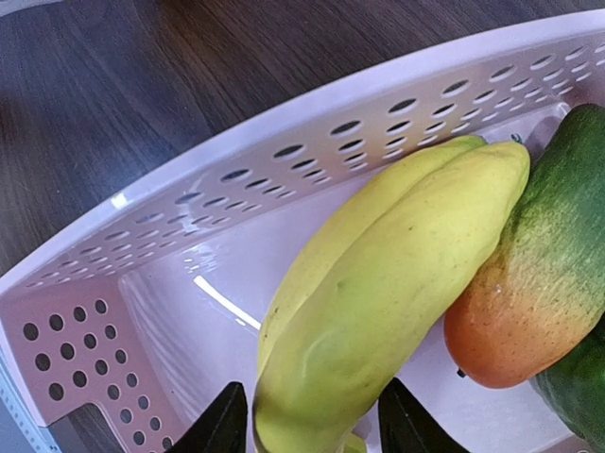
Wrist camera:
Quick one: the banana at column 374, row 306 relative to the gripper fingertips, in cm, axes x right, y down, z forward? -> (1.4, -3.5, -1.9)
